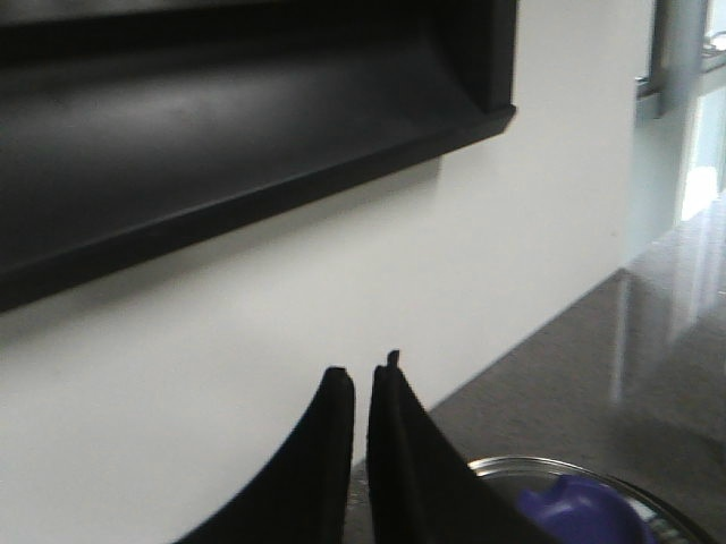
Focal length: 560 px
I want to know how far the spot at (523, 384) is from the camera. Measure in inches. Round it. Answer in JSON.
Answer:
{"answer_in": 25}
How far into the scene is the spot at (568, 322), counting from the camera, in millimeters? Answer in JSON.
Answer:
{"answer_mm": 743}
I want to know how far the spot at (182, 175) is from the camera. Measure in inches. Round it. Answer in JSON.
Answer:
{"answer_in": 12}
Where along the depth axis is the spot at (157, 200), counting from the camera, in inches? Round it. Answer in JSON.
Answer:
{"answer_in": 11}
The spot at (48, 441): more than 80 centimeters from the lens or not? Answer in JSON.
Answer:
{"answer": false}
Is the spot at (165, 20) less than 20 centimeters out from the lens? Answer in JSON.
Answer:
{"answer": false}
